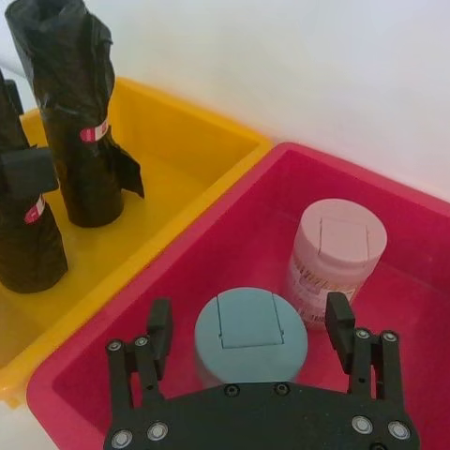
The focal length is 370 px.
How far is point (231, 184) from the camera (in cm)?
25.1
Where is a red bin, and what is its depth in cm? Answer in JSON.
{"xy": [420, 395], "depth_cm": 22.4}
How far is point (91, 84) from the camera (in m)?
0.220
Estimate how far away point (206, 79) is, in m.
0.321
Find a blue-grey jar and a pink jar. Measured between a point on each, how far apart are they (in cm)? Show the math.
Blue-grey jar: pixel (250, 338), depth ≈ 15.6 cm
Pink jar: pixel (337, 247), depth ≈ 20.0 cm
Gap across the image ≈ 6.1 cm
Depth gap = 20.0 - 15.6 = 4.4 cm
Distance = √(gap across the image² + depth gap²) = √(6.1² + 4.4²) = 7.5 cm
